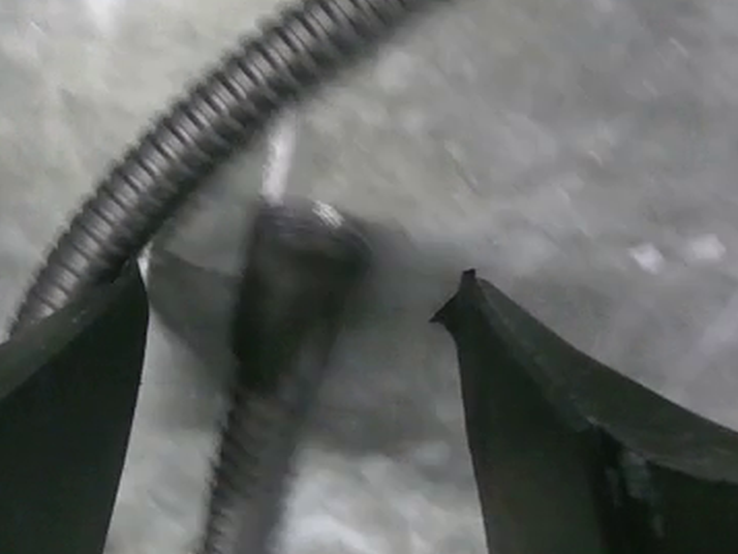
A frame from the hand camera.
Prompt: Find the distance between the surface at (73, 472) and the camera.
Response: 11.2 centimetres

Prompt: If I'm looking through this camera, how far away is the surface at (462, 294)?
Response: 15.1 centimetres

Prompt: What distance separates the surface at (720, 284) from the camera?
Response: 15.1 centimetres

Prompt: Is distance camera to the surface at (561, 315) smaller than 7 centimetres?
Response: no

